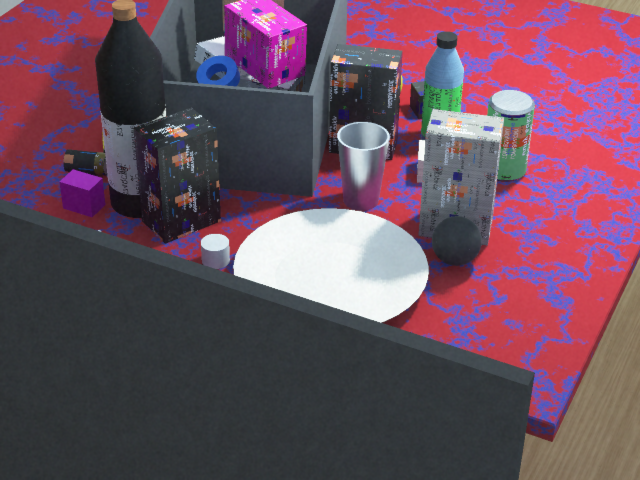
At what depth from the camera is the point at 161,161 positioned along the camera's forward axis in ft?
5.551

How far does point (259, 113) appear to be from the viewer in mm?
1791

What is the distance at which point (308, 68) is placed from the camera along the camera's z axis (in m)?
2.151

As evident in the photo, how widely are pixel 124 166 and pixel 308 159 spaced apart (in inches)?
10.19

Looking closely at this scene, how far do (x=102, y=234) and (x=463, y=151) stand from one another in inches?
21.22

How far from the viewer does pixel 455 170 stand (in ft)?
5.624

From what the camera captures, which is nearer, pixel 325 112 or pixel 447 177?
pixel 447 177

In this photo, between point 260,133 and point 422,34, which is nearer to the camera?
point 260,133

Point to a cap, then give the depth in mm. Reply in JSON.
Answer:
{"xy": [215, 251], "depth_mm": 1712}

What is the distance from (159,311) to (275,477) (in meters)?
0.236

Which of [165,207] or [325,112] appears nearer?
[165,207]

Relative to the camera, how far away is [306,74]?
213.5 cm

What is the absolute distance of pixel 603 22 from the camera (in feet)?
7.535

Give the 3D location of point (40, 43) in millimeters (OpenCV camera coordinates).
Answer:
(-480, -338, 2215)

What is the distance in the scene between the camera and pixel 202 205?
5.831 ft

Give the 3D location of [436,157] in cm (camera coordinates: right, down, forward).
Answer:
(15.4, -10.9, 170.8)

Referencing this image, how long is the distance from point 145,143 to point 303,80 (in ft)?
1.262

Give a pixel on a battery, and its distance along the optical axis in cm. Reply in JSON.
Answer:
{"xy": [85, 162], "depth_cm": 188.3}

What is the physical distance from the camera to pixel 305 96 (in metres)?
1.764
